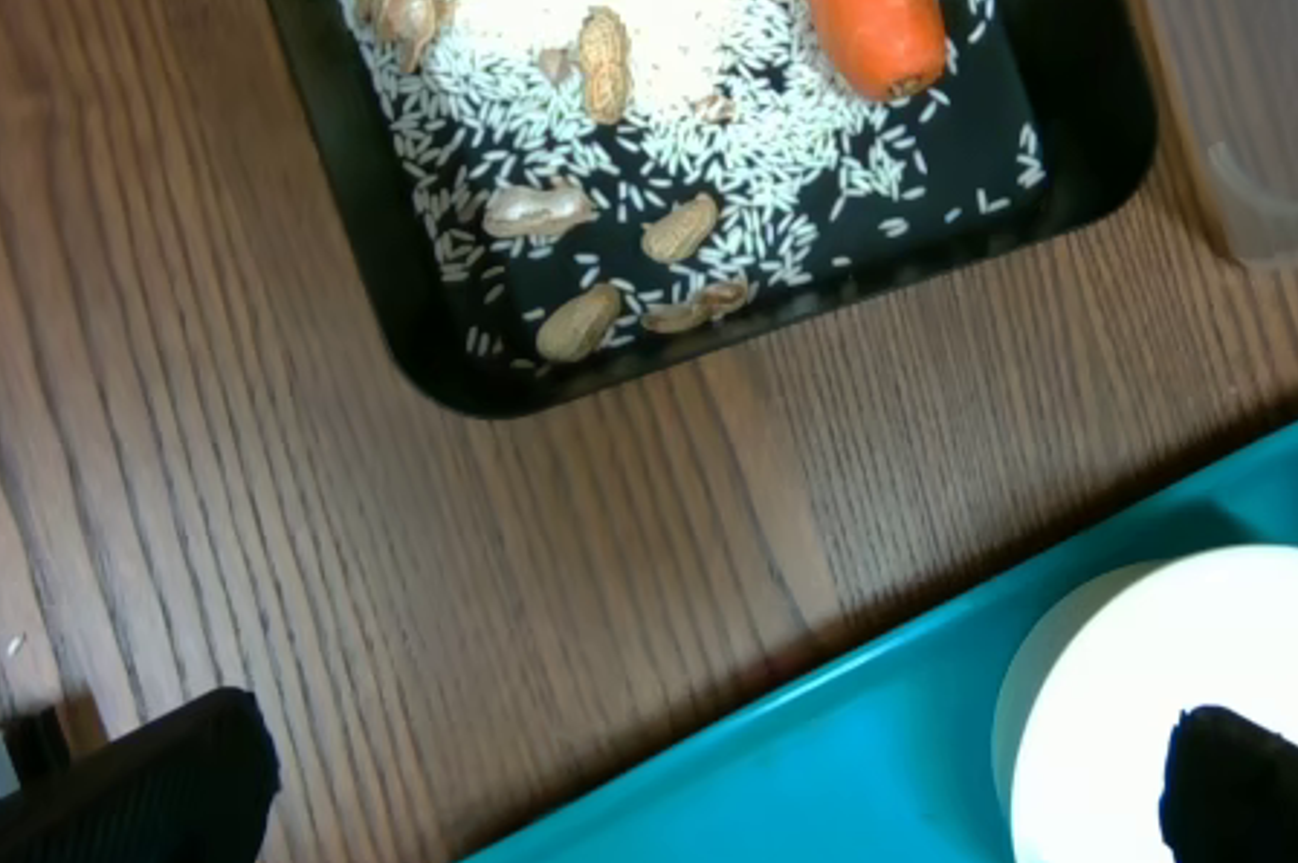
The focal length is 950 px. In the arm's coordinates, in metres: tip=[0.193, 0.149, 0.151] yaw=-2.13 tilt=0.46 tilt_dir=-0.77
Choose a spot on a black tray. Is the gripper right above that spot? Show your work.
Black tray: at (1061, 13)
Where the gripper would land: (658, 530)
Error right in the picture ≈ 0.101 m
Error up in the picture ≈ 0.135 m
Picture right, in the arm's axes = (cos(yaw), sin(yaw)) = (cos(-2.13), sin(-2.13)) = (-0.531, -0.848)
Picture up, in the arm's axes = (-sin(yaw), cos(yaw)) = (0.848, -0.531)
Move = error right × picture right + error up × picture up = 0.101 × (-0.531, -0.848) + 0.135 × (0.848, -0.531) = (0.061, -0.157) m
Goal = tip + move = (0.193, 0.149) + (0.061, -0.157) = (0.254, -0.008) m
Distance to move = √(0.061² + (-0.157)²) = 0.168 m
Lined up (within 0.02 m)? 0.168 ≥ 0.02, so no
